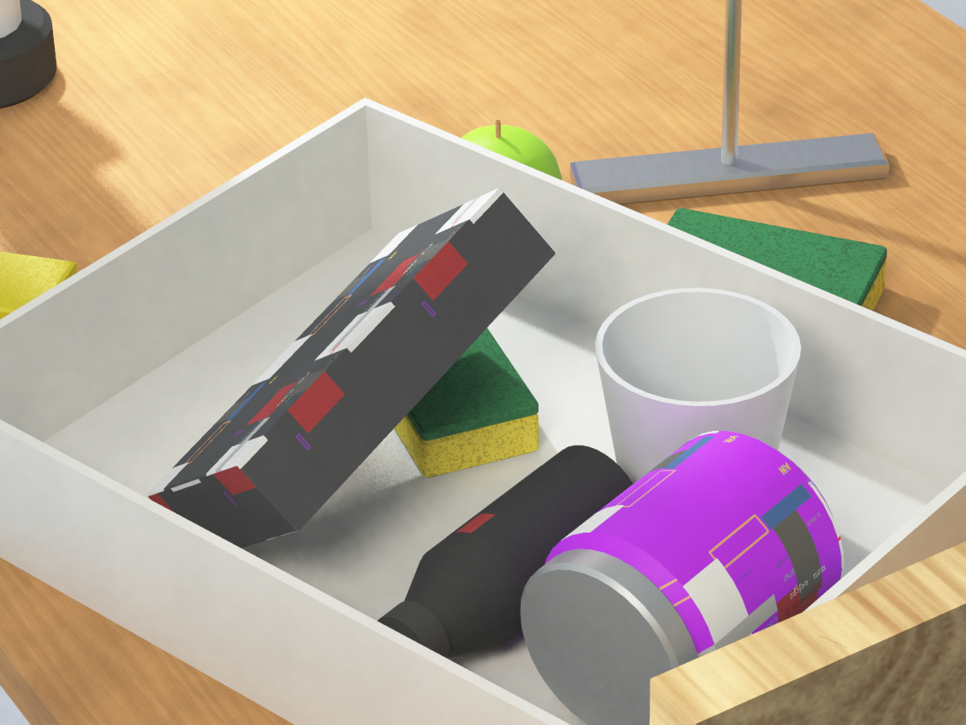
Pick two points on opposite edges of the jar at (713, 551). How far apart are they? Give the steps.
Physical size ≈ 13.5 cm
Edge pixels: (545, 682), (808, 477)
Size in pixels = √((808 − 545)² + (682 − 477)²) = 333 px
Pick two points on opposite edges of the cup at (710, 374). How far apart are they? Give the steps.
Physical size ≈ 8.5 cm
Edge pixels: (604, 396), (799, 357)
Size in pixels = √((799 − 604)² + (396 − 357)²) = 199 px
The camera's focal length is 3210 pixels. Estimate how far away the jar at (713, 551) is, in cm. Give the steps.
Distance from the camera = focal length × physical size ÷ size in pixels = 3210 × 13.5 ÷ 333 = 130.1 cm
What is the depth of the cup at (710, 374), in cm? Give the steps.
Distance from the camera = focal length × physical size ÷ size in pixels = 3210 × 8.5 ÷ 199 = 137.1 cm
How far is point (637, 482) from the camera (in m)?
1.307
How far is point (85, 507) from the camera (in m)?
1.340
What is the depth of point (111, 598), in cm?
136.0
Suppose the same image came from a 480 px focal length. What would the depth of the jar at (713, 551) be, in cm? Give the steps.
Distance from the camera = focal length × physical size ÷ size in pixels = 480 × 13.5 ÷ 333 = 19.5 cm
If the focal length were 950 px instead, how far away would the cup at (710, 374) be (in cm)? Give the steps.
Distance from the camera = focal length × physical size ÷ size in pixels = 950 × 8.5 ÷ 199 = 40.6 cm
